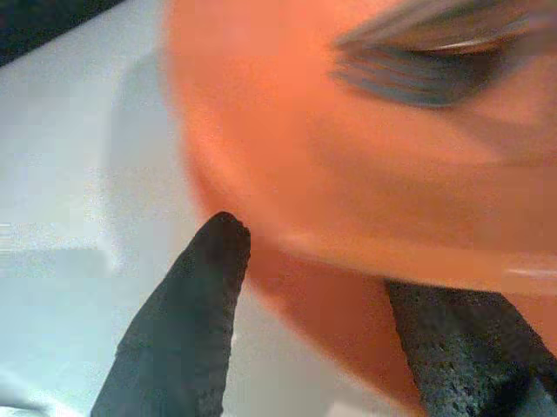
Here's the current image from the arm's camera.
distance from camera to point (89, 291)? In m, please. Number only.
0.144

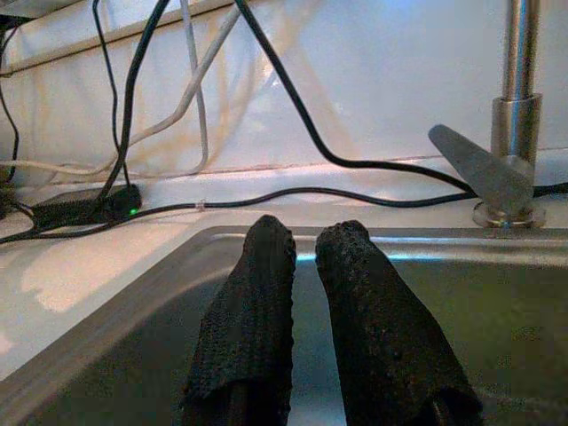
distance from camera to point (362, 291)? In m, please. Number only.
0.073

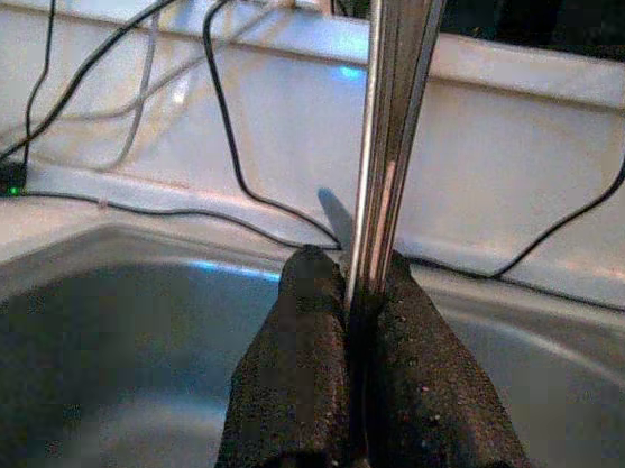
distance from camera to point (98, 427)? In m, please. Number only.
0.400

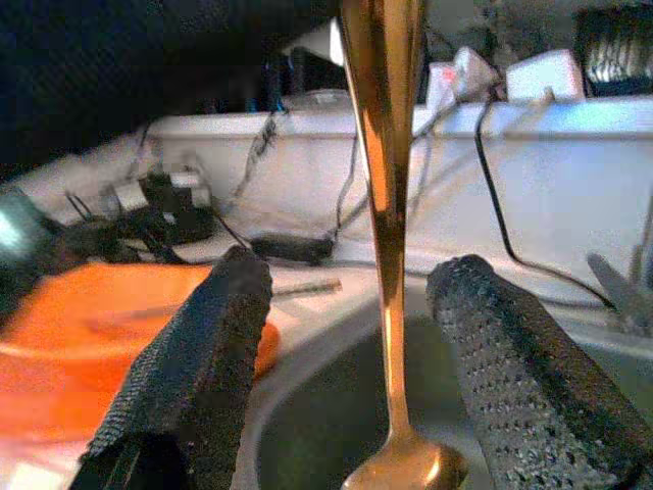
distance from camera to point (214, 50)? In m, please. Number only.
0.055

